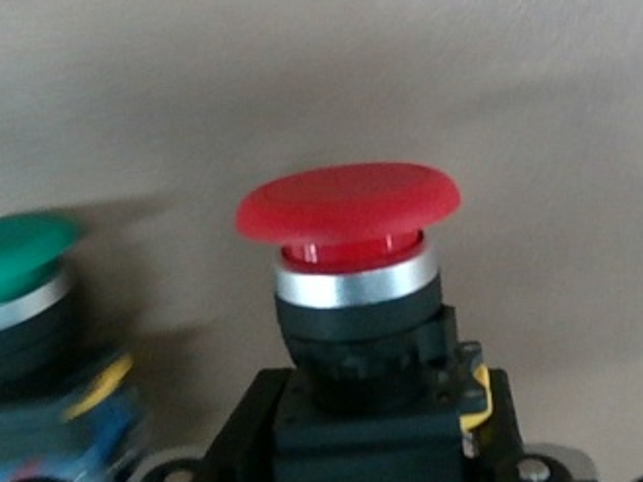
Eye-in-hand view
depth reading for the red cap: 5.2 inches
the red cap overall length: 1.5 inches
